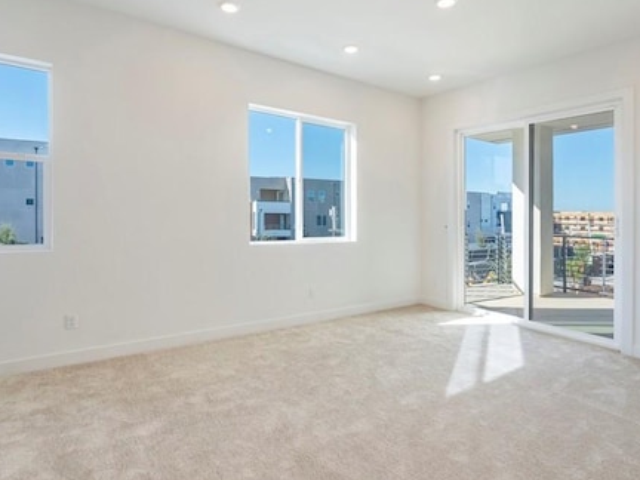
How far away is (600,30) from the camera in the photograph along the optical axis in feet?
11.8

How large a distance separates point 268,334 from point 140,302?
130cm

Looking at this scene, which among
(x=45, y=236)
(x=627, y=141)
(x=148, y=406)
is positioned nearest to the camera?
(x=148, y=406)

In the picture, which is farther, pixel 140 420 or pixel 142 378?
pixel 142 378

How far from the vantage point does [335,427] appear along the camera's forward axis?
7.88 ft

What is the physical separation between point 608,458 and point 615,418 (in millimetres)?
546

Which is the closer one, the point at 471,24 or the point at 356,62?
the point at 471,24

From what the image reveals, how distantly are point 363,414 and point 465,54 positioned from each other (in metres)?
3.49

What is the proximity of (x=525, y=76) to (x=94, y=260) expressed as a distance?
15.2 feet

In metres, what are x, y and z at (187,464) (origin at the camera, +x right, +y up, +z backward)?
(-0.64, -1.07, -2.01)

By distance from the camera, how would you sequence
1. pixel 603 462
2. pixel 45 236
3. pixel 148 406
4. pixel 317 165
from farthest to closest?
pixel 317 165 → pixel 45 236 → pixel 148 406 → pixel 603 462

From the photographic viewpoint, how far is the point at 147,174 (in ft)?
11.6

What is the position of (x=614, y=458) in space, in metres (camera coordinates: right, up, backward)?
(1.45, -1.08, -2.17)

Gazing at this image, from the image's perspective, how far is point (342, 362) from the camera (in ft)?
11.4

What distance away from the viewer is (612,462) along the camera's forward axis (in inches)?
83.7

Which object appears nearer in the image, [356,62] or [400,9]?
[400,9]

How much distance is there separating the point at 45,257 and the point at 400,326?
134 inches

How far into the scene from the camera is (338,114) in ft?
16.2

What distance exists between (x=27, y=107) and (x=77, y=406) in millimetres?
2232

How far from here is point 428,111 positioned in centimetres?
567

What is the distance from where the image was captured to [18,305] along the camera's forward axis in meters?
3.02

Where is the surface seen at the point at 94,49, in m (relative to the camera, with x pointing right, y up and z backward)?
(-1.81, 1.52, -3.25)

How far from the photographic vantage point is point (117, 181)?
11.1 ft
